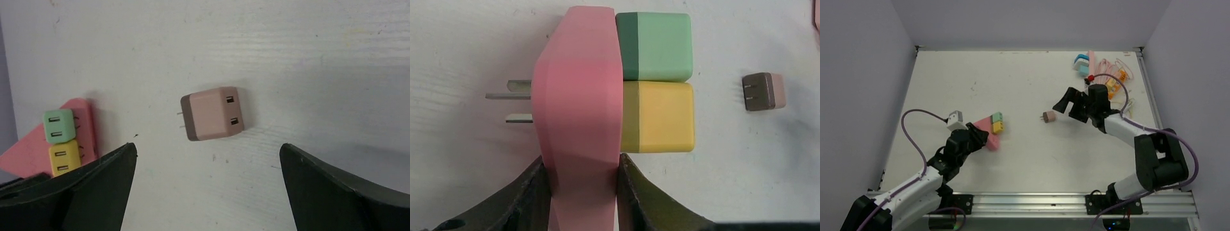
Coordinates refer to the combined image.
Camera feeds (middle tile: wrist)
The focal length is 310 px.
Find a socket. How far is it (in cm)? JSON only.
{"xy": [580, 120], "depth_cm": 10.2}
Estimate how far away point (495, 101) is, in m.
0.185
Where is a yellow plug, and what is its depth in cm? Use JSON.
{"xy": [661, 116], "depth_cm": 16.9}
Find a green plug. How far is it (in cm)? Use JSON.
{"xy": [657, 45], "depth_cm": 17.5}
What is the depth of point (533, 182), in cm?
10.5
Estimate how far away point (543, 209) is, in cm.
11.6
